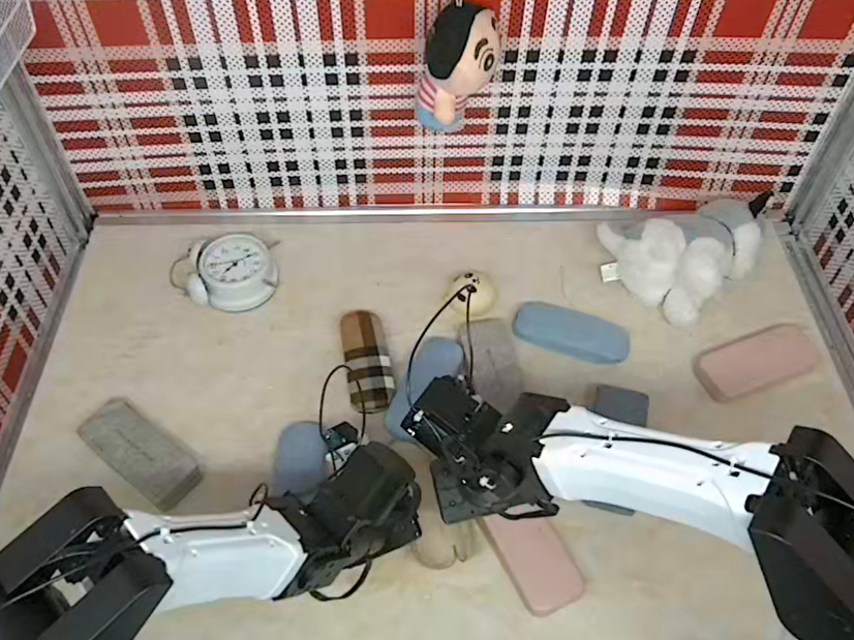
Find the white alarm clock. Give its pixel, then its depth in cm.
(236, 273), 110.7 cm
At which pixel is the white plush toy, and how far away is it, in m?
(673, 271), 1.067 m
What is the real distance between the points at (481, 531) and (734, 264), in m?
0.546
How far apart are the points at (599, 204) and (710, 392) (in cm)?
39.1
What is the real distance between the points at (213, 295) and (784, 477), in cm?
81.3
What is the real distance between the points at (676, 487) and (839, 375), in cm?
67.4
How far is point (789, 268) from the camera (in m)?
1.179
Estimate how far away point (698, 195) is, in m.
1.258
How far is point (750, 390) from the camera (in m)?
1.010
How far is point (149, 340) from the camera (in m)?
1.088
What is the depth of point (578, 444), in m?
0.589
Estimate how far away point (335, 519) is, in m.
0.702
